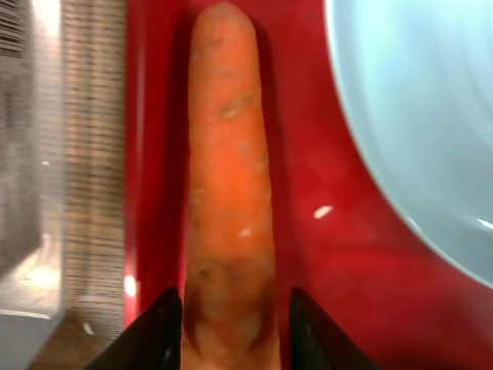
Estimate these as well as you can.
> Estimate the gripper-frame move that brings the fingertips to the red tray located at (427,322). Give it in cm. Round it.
The fingertips will meet the red tray located at (427,322) after a gripper-frame move of 7 centimeters right, 3 centimeters down and 2 centimeters forward.
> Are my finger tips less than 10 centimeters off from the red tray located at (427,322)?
yes
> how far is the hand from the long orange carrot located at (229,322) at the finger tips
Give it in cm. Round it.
Around 2 centimeters to the long orange carrot located at (229,322).
